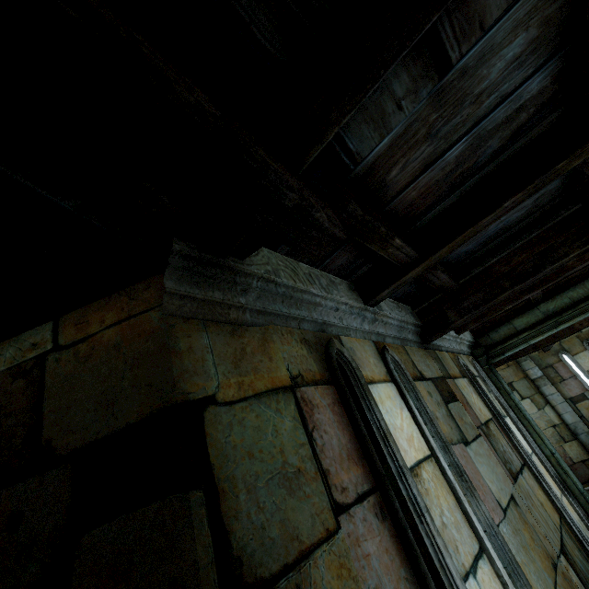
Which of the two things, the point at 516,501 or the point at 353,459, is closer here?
the point at 353,459

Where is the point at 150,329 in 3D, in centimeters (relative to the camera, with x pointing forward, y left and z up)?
(155, 76, -19)

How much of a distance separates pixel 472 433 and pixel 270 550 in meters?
3.14

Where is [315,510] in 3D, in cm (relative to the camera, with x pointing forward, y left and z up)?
(138, -10, -101)

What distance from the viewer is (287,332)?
2066 millimetres

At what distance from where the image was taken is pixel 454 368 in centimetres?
454

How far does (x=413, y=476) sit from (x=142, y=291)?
2.18 m

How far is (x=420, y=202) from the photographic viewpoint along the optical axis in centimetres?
241

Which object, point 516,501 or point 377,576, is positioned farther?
point 516,501

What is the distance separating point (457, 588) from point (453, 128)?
2731mm

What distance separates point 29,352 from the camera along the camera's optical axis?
1.66 meters

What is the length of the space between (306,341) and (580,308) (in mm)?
6063

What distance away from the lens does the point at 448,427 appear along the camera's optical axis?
301 centimetres

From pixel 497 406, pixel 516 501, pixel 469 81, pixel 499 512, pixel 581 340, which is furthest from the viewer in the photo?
pixel 581 340

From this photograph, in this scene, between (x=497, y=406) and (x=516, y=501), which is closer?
(x=516, y=501)

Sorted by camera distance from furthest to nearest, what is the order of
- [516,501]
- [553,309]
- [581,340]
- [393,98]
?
[581,340]
[553,309]
[516,501]
[393,98]

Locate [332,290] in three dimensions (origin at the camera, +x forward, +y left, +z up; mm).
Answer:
(2617, -339, 37)

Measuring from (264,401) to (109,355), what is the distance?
2.76 ft

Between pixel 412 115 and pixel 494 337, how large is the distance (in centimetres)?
597

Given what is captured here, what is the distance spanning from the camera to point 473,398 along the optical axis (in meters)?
4.29

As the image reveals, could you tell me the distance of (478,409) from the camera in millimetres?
4082

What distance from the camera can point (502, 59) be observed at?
1.64 metres

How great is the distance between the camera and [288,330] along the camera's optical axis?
209cm
